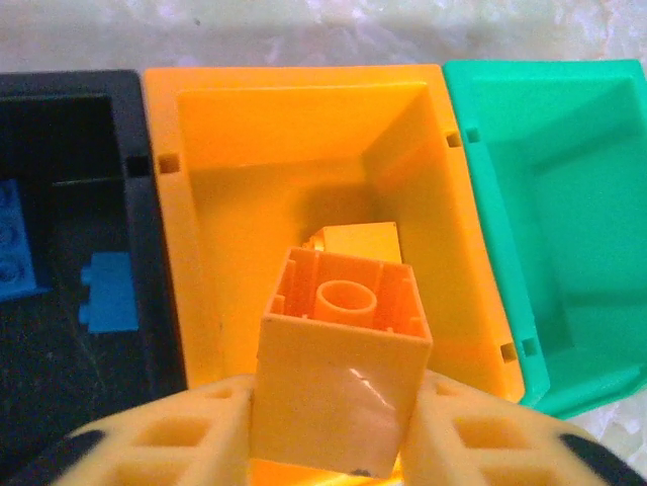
**Determine whether the green bin at (546, 76) or the black bin at (71, 85) is closer to the camera. Return JSON.**
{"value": "black bin"}

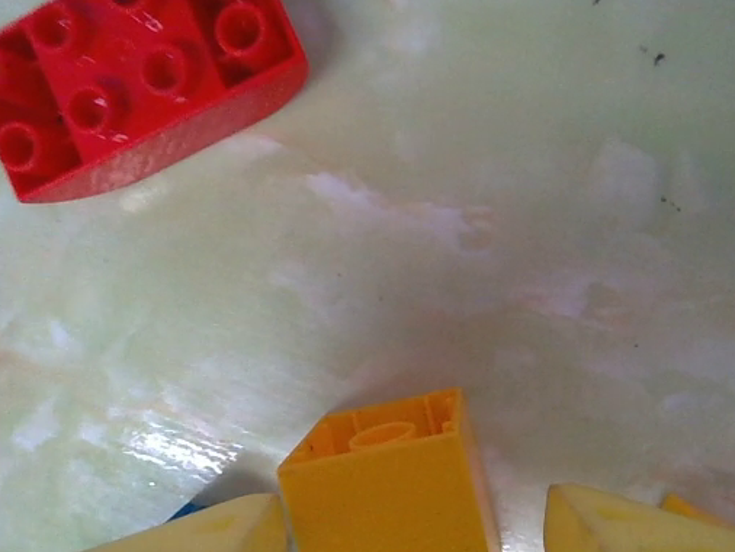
**Determine whether the orange-yellow brick at (392, 528) or the spot at (448, 84) is closer to the camera. Return JSON.**
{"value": "orange-yellow brick at (392, 528)"}

